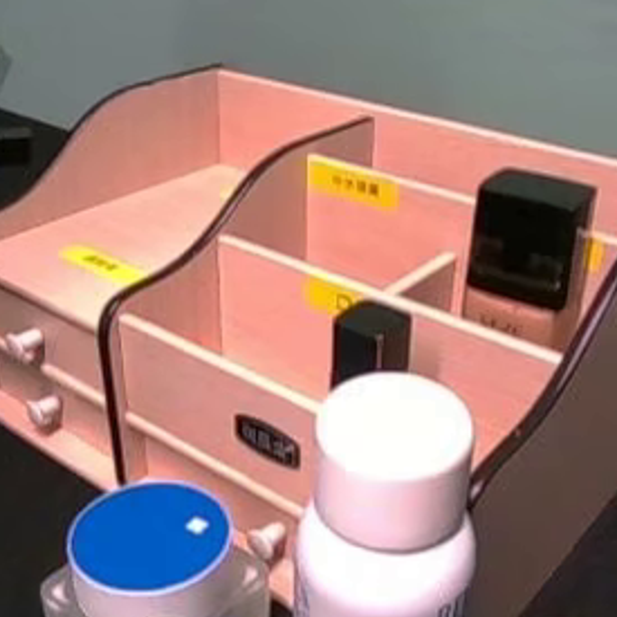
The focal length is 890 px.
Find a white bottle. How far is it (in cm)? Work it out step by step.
Pixel: (380, 615)
Endpoints: (292, 599), (464, 606)
Size in pixels = √((464 − 292)² + (606 − 599)²) = 172 px
Physical size ≈ 4.1 cm
Distance = focal length × physical size ÷ size in pixels = 890 × 4.1 ÷ 172 = 21.2 cm
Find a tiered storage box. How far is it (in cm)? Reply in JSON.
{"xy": [90, 209], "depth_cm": 45.1}
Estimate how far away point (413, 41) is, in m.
0.572
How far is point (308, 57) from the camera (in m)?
0.631
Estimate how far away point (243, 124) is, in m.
0.492
